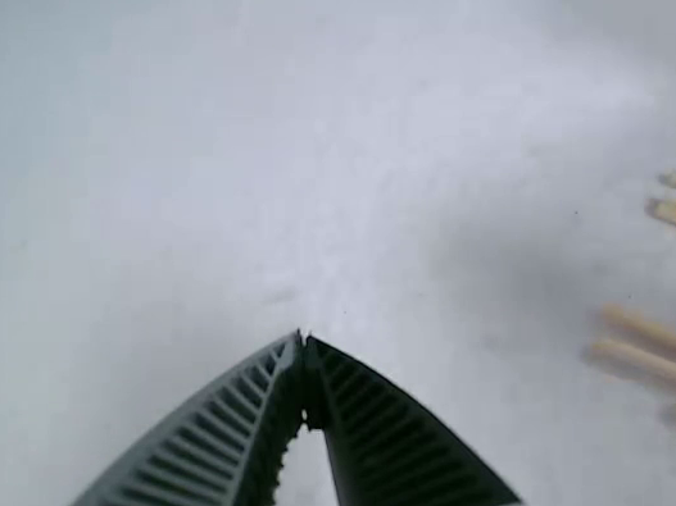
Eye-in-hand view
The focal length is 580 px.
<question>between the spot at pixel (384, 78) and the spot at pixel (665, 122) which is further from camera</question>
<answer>spot at pixel (384, 78)</answer>
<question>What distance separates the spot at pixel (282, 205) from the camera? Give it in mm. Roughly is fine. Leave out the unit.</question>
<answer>228</answer>
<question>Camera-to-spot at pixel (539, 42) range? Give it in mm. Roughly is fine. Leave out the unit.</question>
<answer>238</answer>
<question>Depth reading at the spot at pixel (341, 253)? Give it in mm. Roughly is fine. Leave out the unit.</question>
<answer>215</answer>
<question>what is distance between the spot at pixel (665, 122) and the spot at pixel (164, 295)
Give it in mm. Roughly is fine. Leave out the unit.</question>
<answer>194</answer>
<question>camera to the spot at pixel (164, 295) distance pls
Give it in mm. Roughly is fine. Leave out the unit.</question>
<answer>220</answer>
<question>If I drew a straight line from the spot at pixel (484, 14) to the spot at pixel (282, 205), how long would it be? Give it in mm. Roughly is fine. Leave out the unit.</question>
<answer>122</answer>
